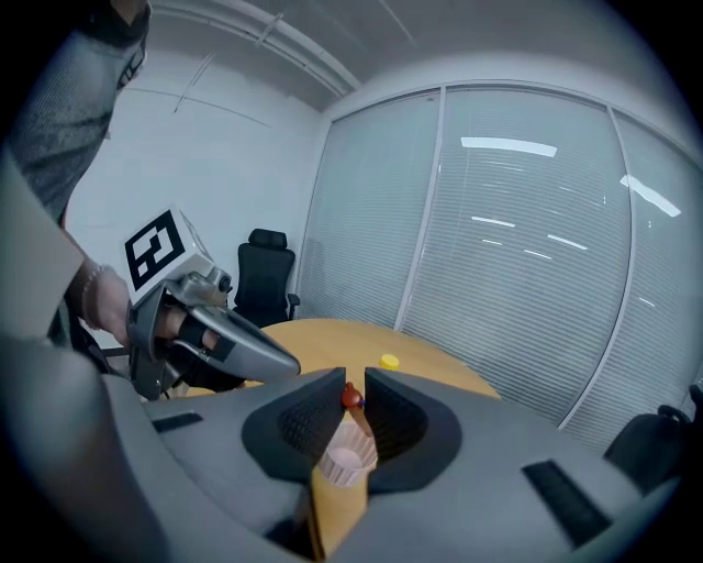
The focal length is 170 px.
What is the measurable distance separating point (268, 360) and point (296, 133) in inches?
82.23

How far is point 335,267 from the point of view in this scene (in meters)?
1.307

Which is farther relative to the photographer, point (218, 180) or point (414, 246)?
point (218, 180)

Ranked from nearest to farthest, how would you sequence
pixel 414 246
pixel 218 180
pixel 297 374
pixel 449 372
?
pixel 297 374 < pixel 449 372 < pixel 414 246 < pixel 218 180

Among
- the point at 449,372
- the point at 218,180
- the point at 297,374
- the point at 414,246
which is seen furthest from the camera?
the point at 218,180

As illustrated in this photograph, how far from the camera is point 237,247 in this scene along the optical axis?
1.350 meters

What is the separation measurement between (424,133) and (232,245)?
5.752 ft

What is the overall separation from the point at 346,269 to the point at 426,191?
0.746 meters

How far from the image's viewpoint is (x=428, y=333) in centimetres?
85.6

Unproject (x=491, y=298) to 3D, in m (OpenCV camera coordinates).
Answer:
(0.656, 0.075, 0.658)

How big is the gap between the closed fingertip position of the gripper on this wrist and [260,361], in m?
0.071

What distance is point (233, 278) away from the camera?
4.570ft

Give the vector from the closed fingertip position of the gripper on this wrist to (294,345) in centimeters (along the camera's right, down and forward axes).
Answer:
(-20.9, 18.0, 46.9)

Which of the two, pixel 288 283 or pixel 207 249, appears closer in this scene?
pixel 207 249

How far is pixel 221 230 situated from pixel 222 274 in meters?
1.538

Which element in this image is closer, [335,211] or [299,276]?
[335,211]

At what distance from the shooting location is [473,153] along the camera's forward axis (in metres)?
0.649

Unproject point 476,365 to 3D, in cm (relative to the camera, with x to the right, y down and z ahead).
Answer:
(62.5, 42.2, 68.4)

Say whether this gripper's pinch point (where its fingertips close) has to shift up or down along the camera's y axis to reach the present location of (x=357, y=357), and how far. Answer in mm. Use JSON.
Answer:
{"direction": "down", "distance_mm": 230}

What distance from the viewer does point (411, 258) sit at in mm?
922

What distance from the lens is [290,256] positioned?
5.039 ft

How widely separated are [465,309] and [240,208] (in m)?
1.849

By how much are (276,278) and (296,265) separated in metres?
0.242

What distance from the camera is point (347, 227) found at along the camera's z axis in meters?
1.220

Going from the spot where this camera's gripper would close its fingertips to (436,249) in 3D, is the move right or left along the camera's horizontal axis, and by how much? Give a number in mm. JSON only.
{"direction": "right", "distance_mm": 452}

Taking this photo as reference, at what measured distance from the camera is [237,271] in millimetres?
1406

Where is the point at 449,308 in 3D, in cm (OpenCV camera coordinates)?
(50.0, 13.3, 78.9)
